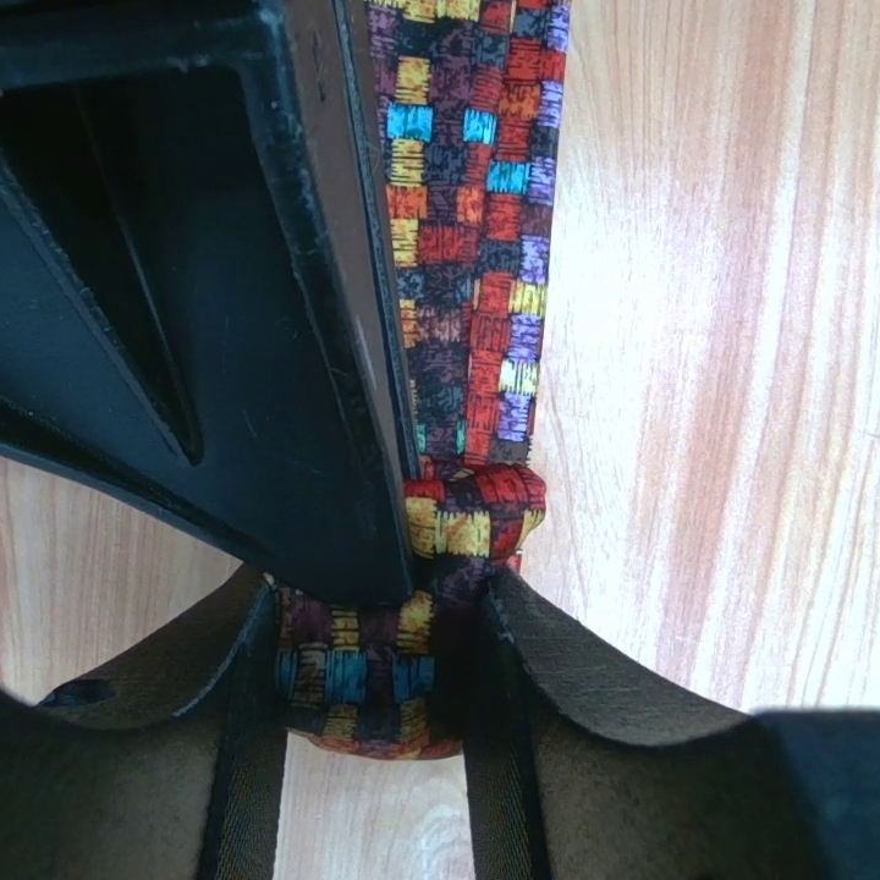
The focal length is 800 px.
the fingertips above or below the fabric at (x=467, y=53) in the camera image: Below.
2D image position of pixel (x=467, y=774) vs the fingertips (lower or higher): Lower.
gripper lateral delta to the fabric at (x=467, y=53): Right 14mm.
